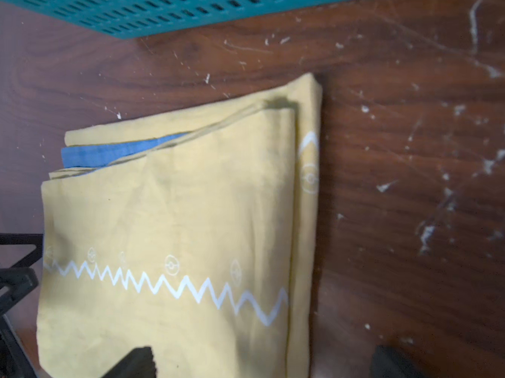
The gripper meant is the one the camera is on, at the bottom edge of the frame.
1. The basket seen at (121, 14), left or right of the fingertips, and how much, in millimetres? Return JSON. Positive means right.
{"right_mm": -79}
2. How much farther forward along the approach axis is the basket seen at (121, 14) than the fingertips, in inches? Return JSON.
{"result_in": 5.2}
